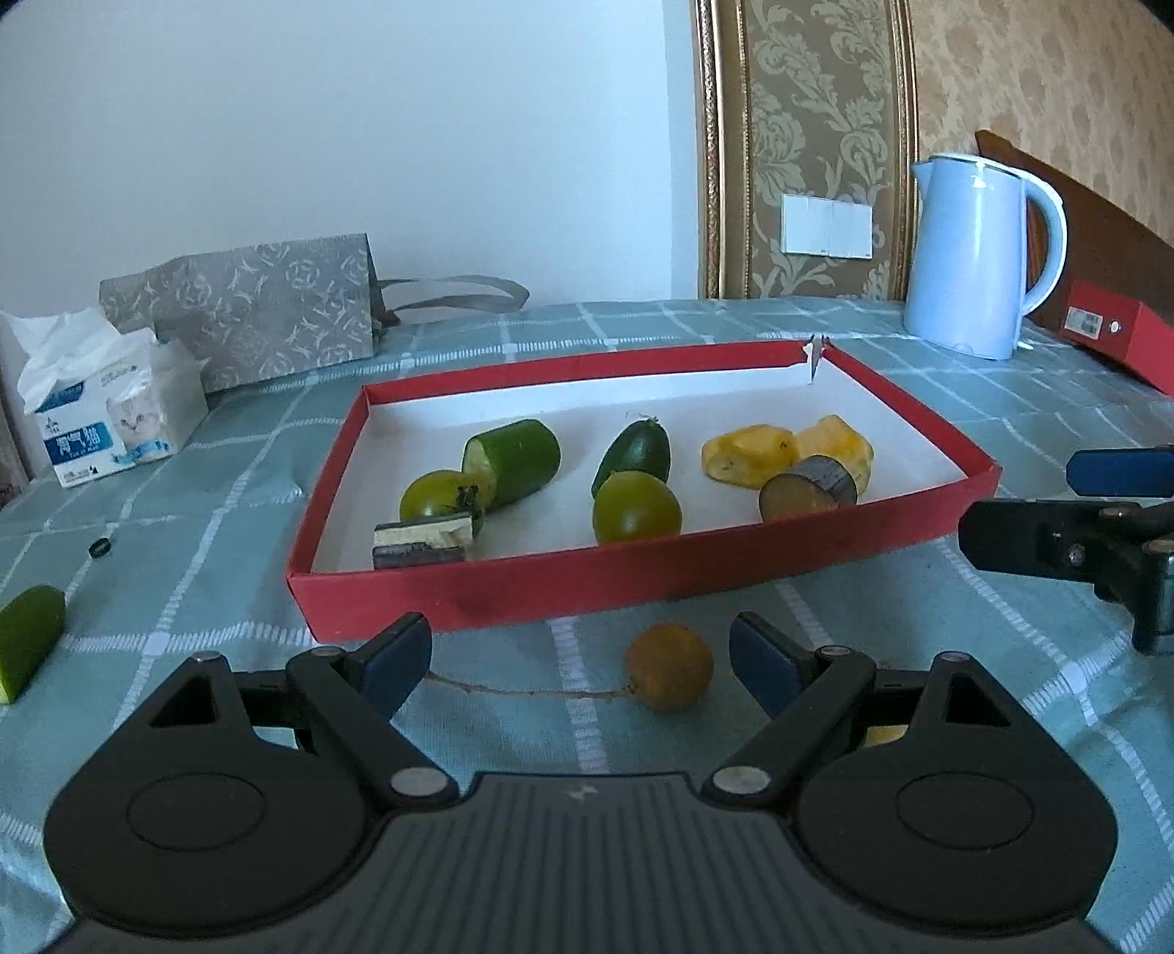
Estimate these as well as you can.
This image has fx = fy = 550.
Q1. If a visual-servo error is the small brown round fruit near 670,666's pixel position minus the blue kettle's, does the x part of that error point right or left?
A. left
B. right
A1. A

Q2. Counting sideways only, which of the small brown round fruit near 670,666 or the blue kettle sits farther from the right side of the frame?
A. the small brown round fruit
B. the blue kettle
A2. A

Q3. Suppose a laser rangefinder on the camera measures both. Which reflection returns later, the blue kettle or the small brown round fruit near 670,666?
A. the small brown round fruit
B. the blue kettle
A3. B

Q4. Making a collage where they overlap and the real depth order is kept, which of the blue kettle or the small brown round fruit near 670,666 goes behind?
A. the small brown round fruit
B. the blue kettle
A4. B

